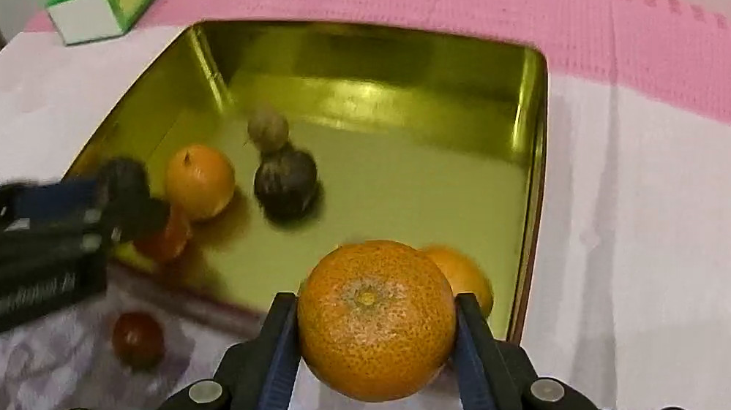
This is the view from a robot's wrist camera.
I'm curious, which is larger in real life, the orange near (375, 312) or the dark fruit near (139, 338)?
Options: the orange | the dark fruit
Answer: the orange
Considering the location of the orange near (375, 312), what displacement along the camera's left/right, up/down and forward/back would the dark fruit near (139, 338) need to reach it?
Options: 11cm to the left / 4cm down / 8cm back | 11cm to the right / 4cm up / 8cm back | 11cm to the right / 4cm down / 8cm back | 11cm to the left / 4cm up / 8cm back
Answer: 11cm to the right / 4cm up / 8cm back
